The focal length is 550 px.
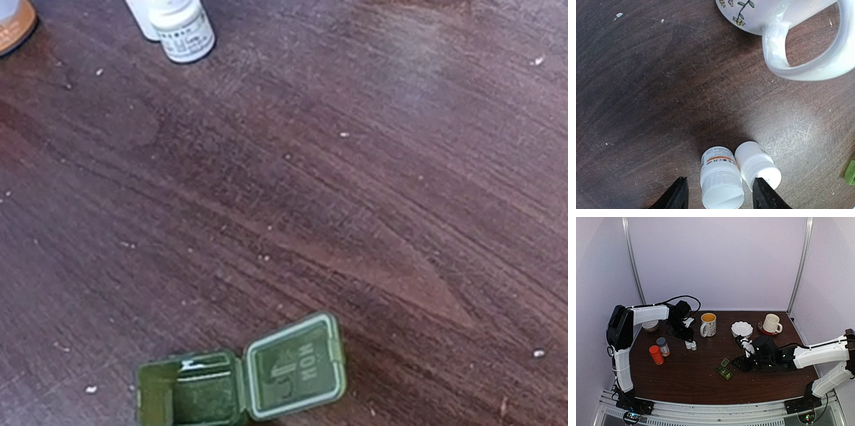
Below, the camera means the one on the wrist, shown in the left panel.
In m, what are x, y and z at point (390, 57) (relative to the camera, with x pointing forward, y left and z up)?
(0.278, -0.056, 0.081)

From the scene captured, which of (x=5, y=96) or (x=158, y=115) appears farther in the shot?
(x=5, y=96)

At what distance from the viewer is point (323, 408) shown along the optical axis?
0.20 metres

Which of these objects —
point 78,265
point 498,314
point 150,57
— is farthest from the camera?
point 150,57

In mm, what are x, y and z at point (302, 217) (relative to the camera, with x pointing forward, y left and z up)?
(239, -8, -2)

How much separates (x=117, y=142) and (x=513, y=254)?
203 mm

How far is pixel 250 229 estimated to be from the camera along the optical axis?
24.1 centimetres

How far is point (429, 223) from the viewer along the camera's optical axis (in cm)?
22.6

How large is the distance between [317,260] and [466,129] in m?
0.10

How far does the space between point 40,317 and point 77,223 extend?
0.05 meters

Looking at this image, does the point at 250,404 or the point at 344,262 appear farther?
the point at 344,262

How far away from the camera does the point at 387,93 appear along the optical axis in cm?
26.6

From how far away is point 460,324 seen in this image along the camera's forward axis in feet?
0.66

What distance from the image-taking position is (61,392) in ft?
0.71

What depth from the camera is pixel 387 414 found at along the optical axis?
0.625 ft

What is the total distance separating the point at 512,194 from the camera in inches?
8.90

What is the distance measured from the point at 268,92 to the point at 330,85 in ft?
0.10

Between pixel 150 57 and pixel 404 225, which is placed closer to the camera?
pixel 404 225

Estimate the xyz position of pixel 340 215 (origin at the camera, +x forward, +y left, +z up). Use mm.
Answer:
(236, -24, -1)

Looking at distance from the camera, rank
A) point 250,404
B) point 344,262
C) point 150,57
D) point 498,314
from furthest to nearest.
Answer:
point 150,57
point 344,262
point 498,314
point 250,404

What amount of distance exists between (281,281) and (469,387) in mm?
87

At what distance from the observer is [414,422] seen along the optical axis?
187mm

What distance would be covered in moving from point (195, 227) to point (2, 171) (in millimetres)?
136
